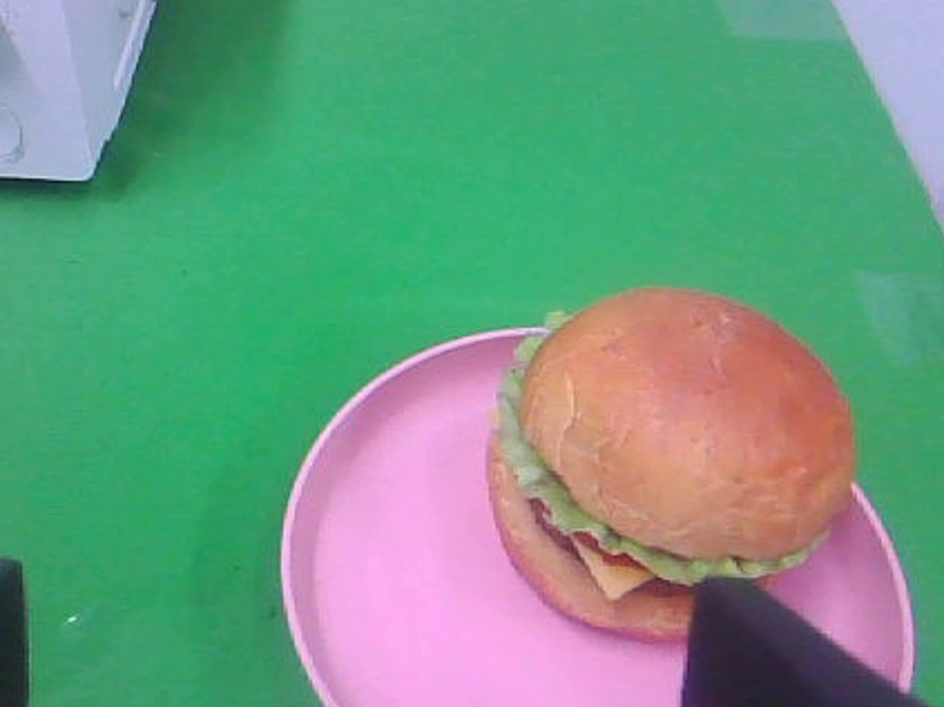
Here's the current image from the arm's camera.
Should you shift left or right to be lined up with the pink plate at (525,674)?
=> Pretty sure it's right.
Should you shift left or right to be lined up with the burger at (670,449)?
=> Pretty sure it's right.
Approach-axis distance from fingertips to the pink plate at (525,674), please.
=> About 206 mm, forward only.
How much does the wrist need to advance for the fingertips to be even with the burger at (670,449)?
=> It's 193 mm.
